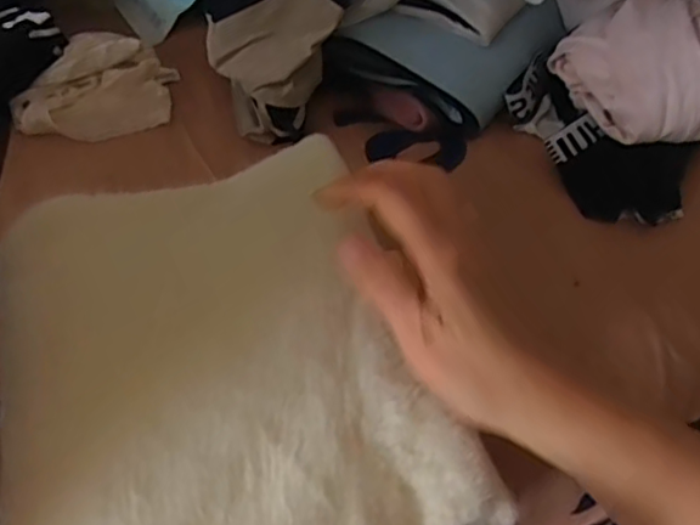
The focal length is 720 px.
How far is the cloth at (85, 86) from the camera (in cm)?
60.2
